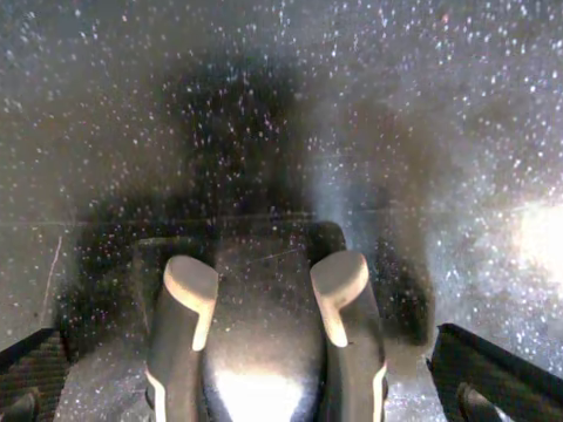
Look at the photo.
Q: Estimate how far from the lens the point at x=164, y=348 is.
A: About 79 mm
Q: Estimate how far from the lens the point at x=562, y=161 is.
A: About 97 mm
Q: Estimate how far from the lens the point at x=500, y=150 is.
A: About 94 mm
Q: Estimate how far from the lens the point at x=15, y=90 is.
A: About 73 mm
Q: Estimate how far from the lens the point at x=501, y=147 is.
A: About 93 mm
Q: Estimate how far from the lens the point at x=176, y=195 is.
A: About 84 mm
